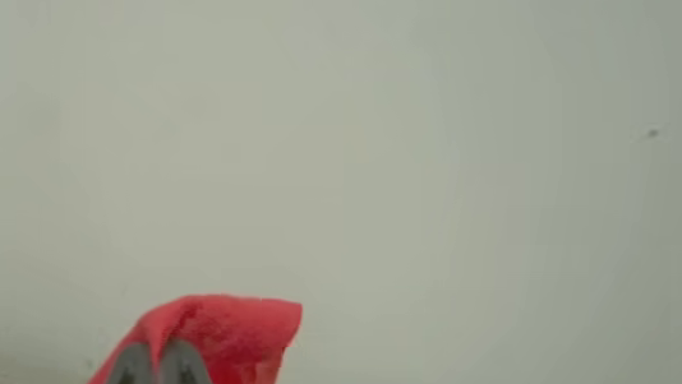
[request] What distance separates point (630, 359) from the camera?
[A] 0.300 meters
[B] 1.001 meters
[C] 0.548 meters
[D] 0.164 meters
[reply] C
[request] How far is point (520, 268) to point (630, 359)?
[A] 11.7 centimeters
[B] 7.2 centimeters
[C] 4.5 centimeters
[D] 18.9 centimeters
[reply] A
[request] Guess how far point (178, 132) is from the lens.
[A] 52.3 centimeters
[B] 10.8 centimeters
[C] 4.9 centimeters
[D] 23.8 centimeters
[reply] A
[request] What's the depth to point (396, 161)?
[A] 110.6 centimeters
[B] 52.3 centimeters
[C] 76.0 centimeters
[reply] B
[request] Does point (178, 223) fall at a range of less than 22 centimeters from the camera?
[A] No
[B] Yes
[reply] A
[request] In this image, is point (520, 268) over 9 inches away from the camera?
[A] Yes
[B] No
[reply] A
